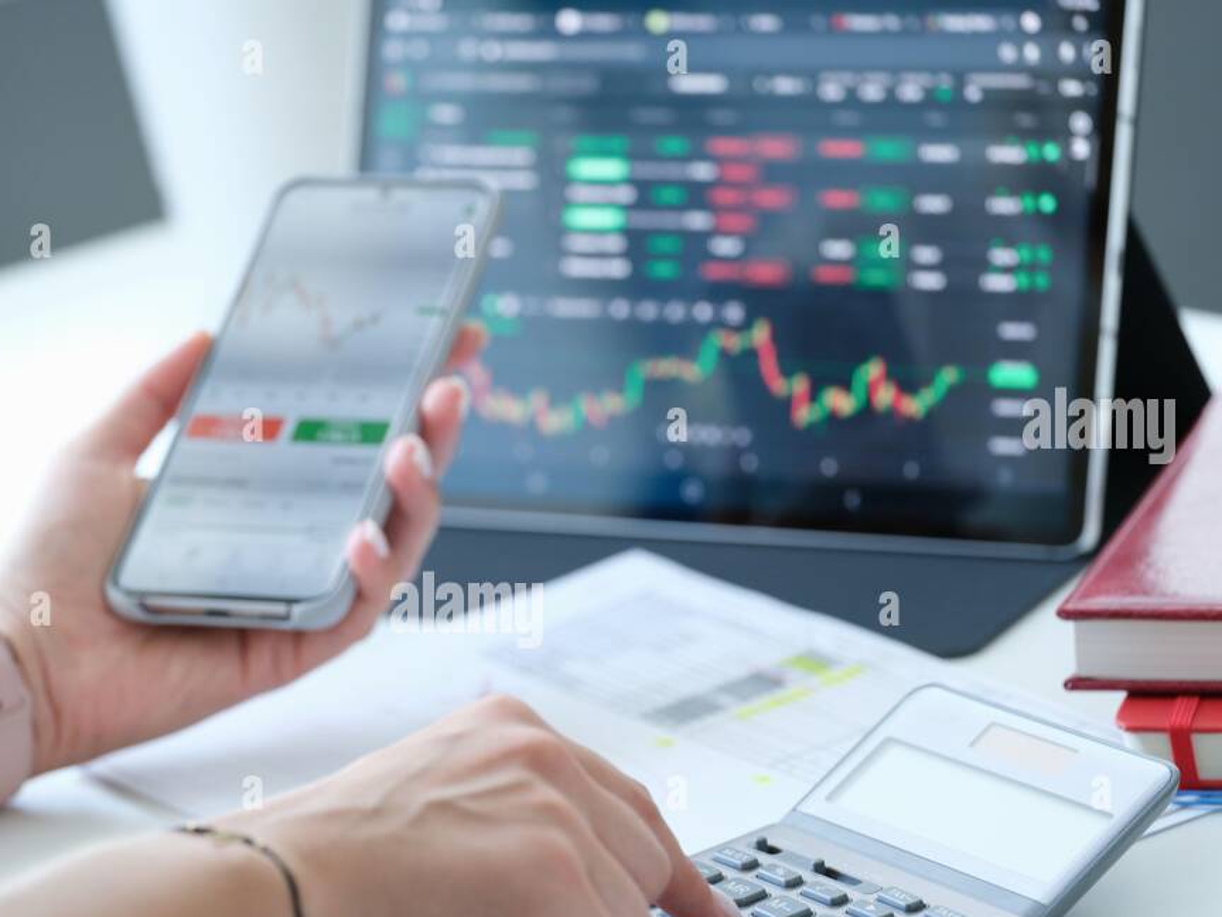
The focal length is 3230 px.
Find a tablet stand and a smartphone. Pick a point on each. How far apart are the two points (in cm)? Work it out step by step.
Tablet stand: pixel (866, 575), depth: about 97.9 cm
Smartphone: pixel (303, 402), depth: about 93.7 cm
Offset in the image plane: about 17.5 cm
Depth offset = 97.9 - 93.7 = 4.2 cm
Straight-line distance = sqrt(offset in the image plane^2 + depth offset^2) = sqrt(17.5^2 + 4.2^2) = 18.0 cm
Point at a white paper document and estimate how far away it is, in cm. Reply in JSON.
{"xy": [593, 684], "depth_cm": 91.2}
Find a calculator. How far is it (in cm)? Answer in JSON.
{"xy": [873, 889], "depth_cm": 77.4}
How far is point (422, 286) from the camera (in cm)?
94.8
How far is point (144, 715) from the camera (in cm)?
89.7
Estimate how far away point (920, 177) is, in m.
0.989
